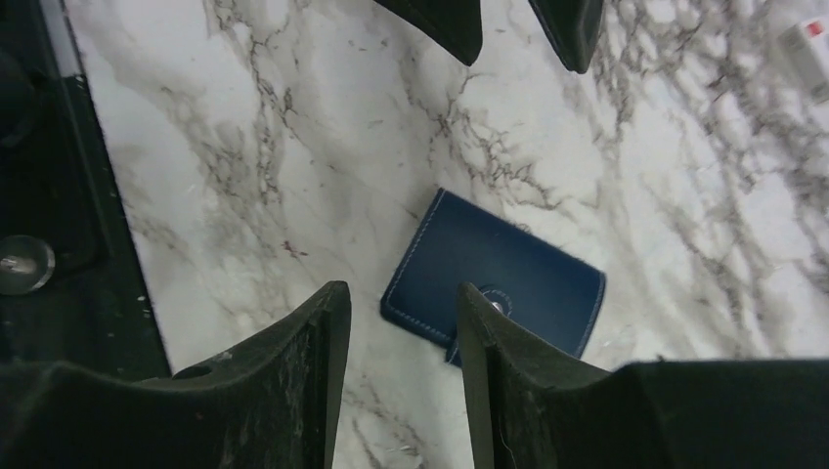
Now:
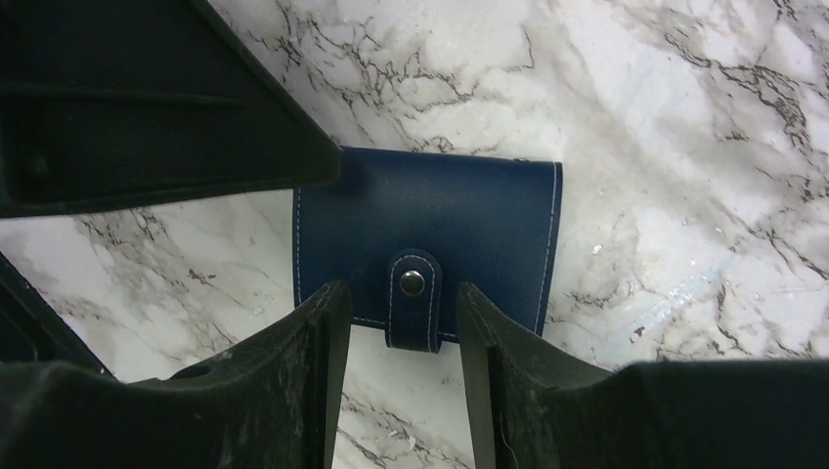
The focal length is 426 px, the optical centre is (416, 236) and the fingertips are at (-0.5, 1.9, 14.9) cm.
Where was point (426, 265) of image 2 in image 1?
[506, 302]
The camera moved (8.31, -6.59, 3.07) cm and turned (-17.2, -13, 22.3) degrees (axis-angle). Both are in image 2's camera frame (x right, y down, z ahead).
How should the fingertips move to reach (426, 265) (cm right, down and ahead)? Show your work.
Same point in image 1: (506, 302)
Lens distortion: small
Corrected for the turn = (506, 302) rotated by (17.2, 13, -22.3) degrees = (609, 113)
Disparity in x = 609 - 426 = 183 px
Pixels from centre = 609 - 416 = 193 px
Depth = (focal length · move right - pixels from centre · move ahead) / disparity = (426 · 8.31 - 193 · 3.07) / 183 = (3540.06 - 592.51) / 183 = 2947.55 / 183 = 16.1 cm
Right of the camera = (x - centre x) · depth / focal length = (426 - 416) · 16.1 / 426 = 0.4 cm
Down from the camera = (y - centre y) · depth / focal length = (265 - 236) · 16.1 / 426 = 1.1 cm
From the fingertips = (right, down, depth) - fingertips = (0.4, 1.1, 16.1) - (-0.5, 1.9, 14.9) = (0.9, -0.8, 1.2) cm
If I closed now, would that point be between the fingertips? maybe
